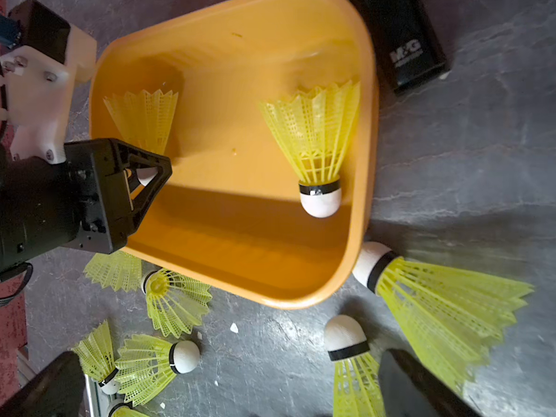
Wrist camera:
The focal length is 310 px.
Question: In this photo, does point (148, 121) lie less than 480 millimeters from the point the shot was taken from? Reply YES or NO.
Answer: YES

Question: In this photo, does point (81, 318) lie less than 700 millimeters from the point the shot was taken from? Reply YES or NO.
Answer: YES

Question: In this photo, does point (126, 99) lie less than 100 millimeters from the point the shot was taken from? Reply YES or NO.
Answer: NO

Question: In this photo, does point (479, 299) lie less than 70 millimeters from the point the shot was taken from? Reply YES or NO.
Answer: NO

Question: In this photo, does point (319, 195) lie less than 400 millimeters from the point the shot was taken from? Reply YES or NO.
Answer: YES

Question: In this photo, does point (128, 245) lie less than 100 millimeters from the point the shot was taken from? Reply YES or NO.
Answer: NO

